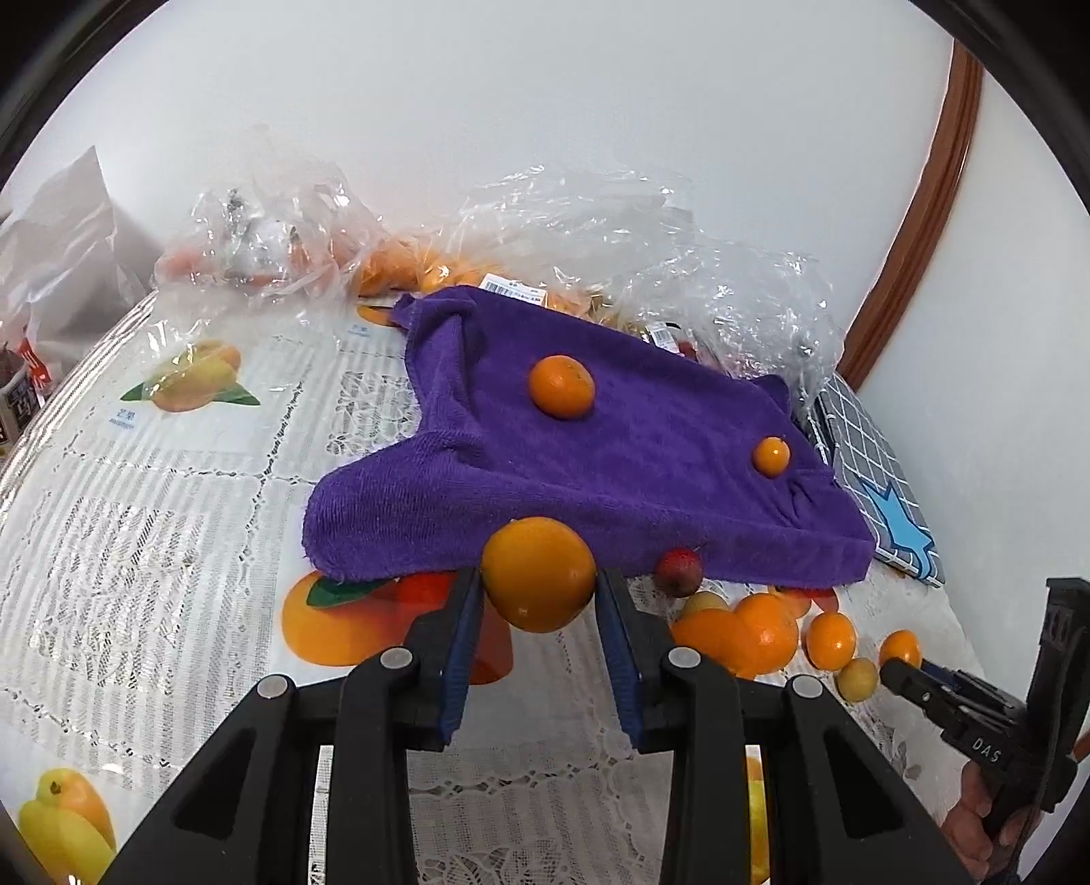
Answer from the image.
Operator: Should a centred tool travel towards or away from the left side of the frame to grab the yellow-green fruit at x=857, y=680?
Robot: away from
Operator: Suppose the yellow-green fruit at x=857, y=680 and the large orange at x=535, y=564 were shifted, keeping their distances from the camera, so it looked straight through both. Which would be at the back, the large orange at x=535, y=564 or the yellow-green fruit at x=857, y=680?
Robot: the yellow-green fruit
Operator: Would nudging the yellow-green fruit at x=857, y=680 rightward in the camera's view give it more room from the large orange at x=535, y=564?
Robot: yes
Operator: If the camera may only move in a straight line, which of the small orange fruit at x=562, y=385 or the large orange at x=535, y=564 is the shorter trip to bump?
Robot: the large orange
